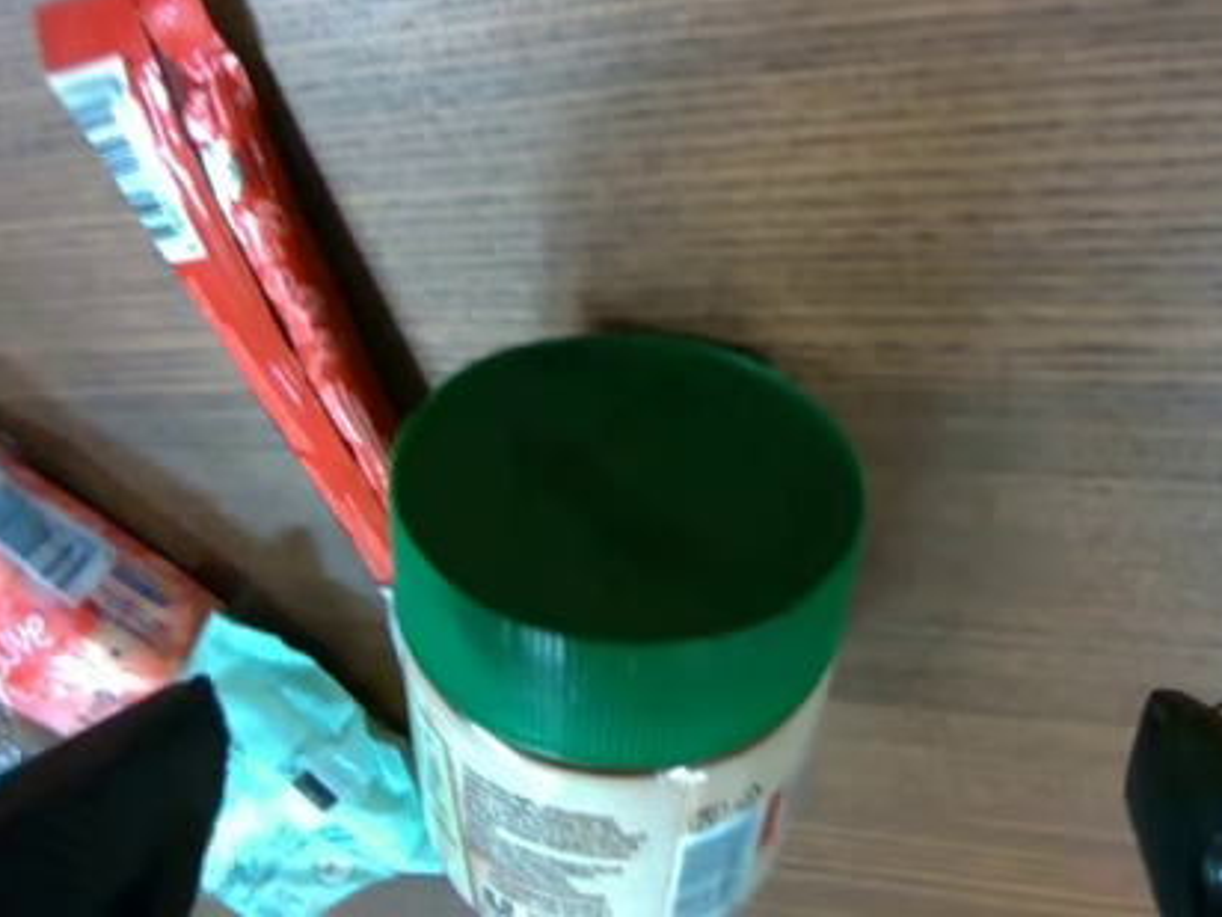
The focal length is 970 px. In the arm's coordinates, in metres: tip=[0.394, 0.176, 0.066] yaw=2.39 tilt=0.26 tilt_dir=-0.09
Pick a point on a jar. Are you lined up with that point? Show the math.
Jar: at (630, 482)
Spot straight below the gripper: (739, 477)
Offset right in the picture ≈ -0.015 m
Offset up in the picture ≈ -0.002 m
Picture right, in the arm's axes = (cos(yaw), sin(yaw)) = (cos(2.39), sin(2.39)) = (-0.731, 0.683)
Picture up, in the arm's axes = (-sin(yaw), cos(yaw)) = (-0.683, -0.731)
Move = offset right × picture right + offset up × picture up = -0.015 × (-0.731, 0.683) + (-0.002) × (-0.683, -0.731) = (0.012, -0.009) m
Target = tip + move = (0.394, 0.176) + (0.012, -0.009) = (0.406, 0.167) m
Length of the move = √(0.012² + (-0.009)²) = 0.015 m
Lined up (within 0.02 m)? 0.015 < 0.02, so yes
